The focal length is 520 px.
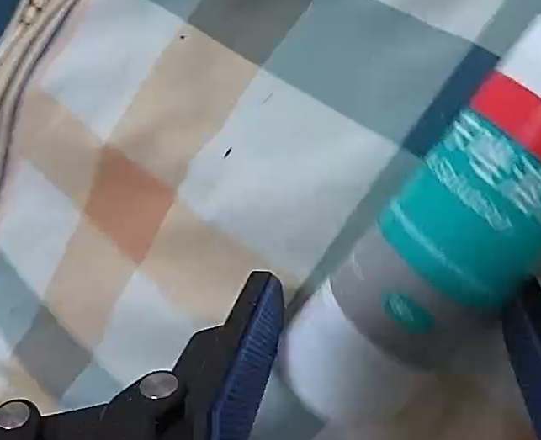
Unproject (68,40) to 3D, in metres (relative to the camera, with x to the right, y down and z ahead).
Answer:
(-0.075, -0.060, 0.168)

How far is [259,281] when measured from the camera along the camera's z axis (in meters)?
0.123

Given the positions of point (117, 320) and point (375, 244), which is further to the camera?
point (117, 320)

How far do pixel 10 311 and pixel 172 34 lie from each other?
13.6 cm

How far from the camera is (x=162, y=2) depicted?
5.90 inches

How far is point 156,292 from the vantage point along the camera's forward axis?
6.39 inches

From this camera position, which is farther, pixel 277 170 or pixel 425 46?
pixel 277 170

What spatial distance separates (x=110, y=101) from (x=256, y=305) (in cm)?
8.9

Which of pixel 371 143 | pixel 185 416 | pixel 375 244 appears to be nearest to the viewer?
pixel 185 416

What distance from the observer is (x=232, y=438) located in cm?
8.7

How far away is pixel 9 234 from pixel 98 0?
10.0cm

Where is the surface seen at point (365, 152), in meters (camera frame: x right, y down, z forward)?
(0.024, -0.017, 0.127)

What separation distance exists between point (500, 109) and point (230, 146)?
7.8 cm

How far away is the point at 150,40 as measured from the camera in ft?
0.502

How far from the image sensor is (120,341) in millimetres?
172

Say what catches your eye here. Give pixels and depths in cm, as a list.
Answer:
- white spray bottle [505,204]: 8.7 cm

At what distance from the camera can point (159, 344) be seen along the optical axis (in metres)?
0.164

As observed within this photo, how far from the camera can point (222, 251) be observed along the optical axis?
0.149 metres
